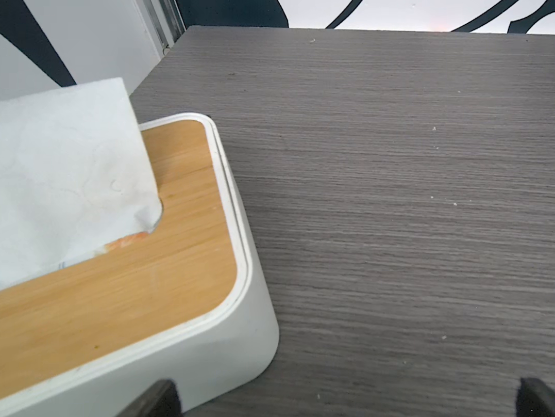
* **sensor-to-spot at (279, 52) distance (inches):** 14.3
* **the spot at (136, 237)/the spot at (207, 335) closer to camera:** spot at (207, 335)
* **closest between the spot at (288, 108) and the tissue box at pixel (51, 283):** tissue box at pixel (51, 283)
* **the spot at (161, 370) distance to camera (inches):** 5.1
* **the spot at (220, 348) range from camera (inches):** 5.3
* **d(the spot at (161, 370), the tissue box at pixel (51, 283)) (inches):** 2.2
* **the spot at (137, 222) distance from lens (inches):** 6.5
